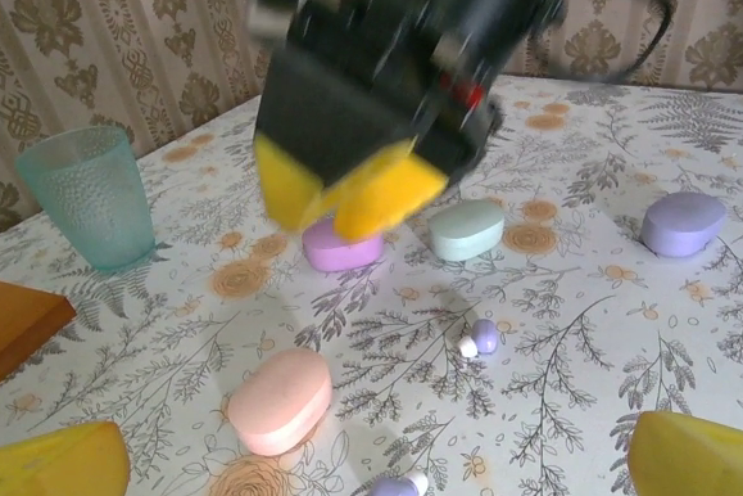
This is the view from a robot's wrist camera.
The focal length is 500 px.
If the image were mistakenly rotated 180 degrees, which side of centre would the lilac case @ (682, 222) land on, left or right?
left
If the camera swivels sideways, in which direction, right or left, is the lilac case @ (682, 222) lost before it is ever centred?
left
